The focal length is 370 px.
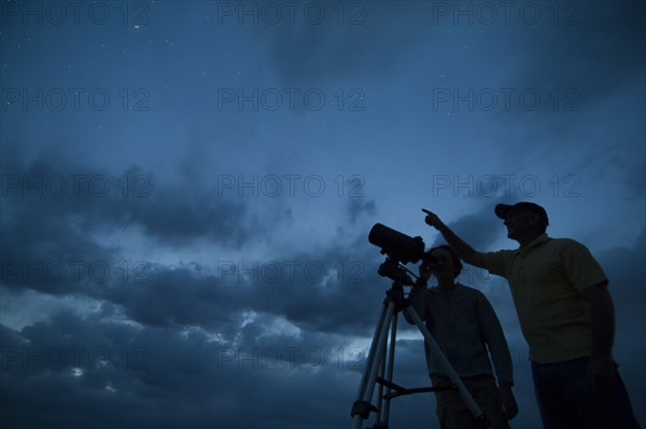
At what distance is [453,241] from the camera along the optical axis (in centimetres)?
408

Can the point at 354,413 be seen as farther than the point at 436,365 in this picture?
No

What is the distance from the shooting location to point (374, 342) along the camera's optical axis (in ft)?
8.66

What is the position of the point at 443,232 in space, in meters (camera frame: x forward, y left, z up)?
(4.06, -1.32, -0.20)

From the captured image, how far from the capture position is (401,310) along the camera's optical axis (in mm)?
2971

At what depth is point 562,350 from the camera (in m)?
2.85

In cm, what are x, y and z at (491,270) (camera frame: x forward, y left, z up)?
(378, -173, -57)

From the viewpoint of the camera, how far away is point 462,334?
3523 mm

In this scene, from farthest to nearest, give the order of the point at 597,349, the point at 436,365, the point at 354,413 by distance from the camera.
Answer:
the point at 436,365 > the point at 597,349 > the point at 354,413

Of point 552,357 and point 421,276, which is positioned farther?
point 421,276

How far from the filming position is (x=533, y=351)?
311 cm

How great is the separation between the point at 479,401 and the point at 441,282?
1173mm

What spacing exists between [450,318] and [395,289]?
1066 mm

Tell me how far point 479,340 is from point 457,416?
2.44 ft

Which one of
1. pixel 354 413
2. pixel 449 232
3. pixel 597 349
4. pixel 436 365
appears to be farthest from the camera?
pixel 449 232

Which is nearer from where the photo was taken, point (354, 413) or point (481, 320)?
point (354, 413)

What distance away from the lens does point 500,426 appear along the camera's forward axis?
3176mm

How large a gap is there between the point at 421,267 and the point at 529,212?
115 cm

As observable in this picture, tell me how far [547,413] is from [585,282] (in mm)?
1102

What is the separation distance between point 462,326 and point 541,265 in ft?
3.08

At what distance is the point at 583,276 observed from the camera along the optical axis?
9.21 feet

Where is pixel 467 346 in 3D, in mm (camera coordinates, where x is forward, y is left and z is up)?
(3432, -1348, -1228)

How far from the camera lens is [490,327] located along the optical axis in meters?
3.59
